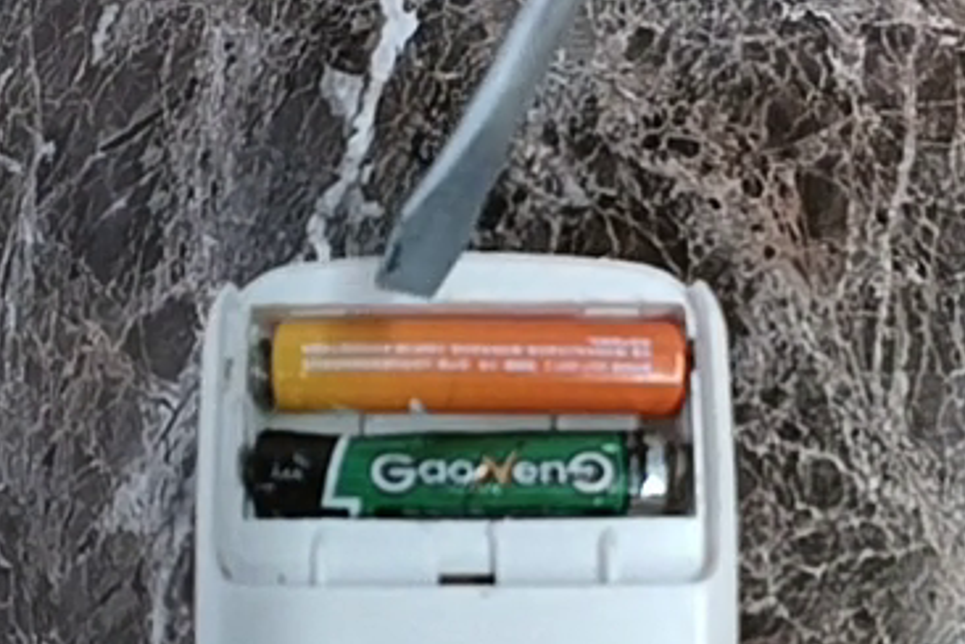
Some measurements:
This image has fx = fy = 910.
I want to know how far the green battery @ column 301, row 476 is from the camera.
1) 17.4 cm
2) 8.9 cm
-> 2
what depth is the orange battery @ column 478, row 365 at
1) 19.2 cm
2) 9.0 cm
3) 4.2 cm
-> 2
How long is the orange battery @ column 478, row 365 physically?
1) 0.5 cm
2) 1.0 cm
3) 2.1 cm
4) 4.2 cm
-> 4
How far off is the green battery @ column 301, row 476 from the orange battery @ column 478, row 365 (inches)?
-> 0.8 in
